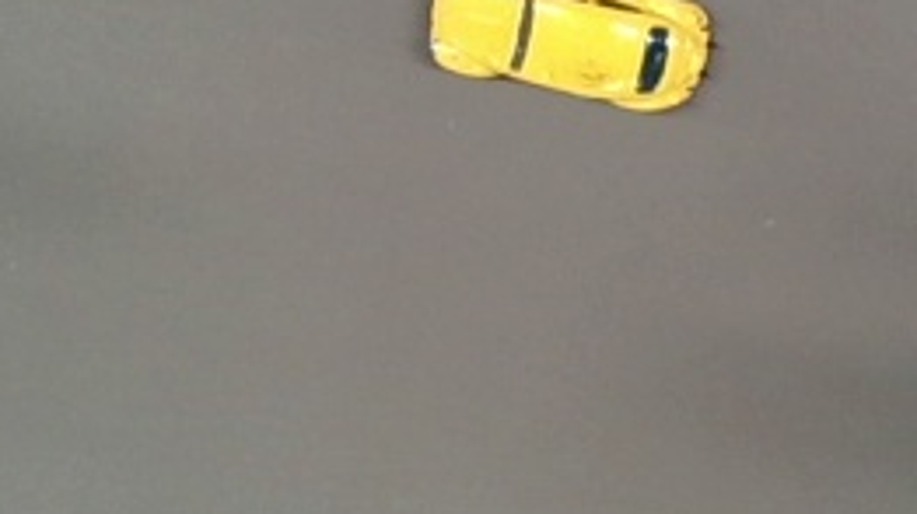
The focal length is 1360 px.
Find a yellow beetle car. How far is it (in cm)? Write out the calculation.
Location: (631, 47)
Endpoints: (432, 4), (706, 62)
Span in pixels = sqrt((706 - 432)^2 + (62 - 4)^2) = 280 px
Actual span: about 10.6 cm
Depth = focal length * actual span / span in pixels = 1360 * 10.6 / 280 = 51.5 cm
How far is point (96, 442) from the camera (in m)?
0.580
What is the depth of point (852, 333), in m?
0.553
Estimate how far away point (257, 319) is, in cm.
56.3
